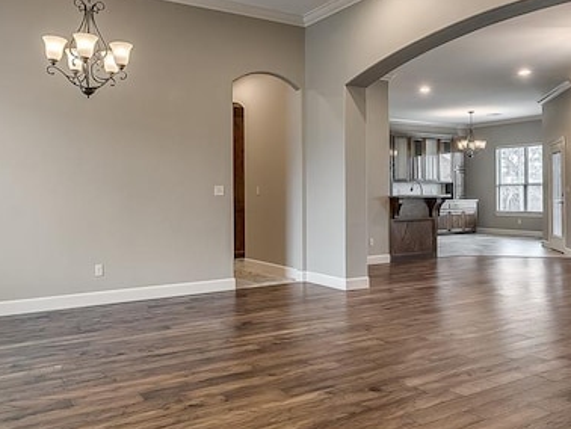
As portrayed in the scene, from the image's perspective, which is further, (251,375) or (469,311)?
(469,311)

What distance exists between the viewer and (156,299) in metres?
5.64

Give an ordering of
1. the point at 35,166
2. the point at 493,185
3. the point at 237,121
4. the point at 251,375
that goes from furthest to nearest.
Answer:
the point at 493,185, the point at 237,121, the point at 35,166, the point at 251,375

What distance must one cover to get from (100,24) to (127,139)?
1.21 metres

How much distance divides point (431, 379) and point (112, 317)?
2896 mm

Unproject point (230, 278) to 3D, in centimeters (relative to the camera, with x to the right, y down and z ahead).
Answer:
(-64, 73, 620)

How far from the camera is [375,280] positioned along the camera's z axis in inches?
274

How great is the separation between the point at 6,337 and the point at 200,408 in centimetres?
218

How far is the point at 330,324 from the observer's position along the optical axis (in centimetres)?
472

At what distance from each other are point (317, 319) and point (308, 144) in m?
2.50

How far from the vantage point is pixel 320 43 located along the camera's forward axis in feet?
20.7

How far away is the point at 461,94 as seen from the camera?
10588 millimetres

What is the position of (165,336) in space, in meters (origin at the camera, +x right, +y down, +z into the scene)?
(-0.96, 0.96, 4.32)

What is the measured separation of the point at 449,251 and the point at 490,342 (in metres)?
6.35

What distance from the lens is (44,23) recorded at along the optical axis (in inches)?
195

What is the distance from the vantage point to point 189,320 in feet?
15.7

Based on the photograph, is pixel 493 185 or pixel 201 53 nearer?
pixel 201 53

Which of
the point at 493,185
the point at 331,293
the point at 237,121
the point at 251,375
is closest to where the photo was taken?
the point at 251,375

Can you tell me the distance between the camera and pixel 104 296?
5.42 meters

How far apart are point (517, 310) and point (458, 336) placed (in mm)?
1312

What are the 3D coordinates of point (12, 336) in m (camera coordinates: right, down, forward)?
(-2.18, 0.96, 4.30)

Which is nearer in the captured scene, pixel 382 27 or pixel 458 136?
pixel 382 27

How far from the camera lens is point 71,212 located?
519 centimetres
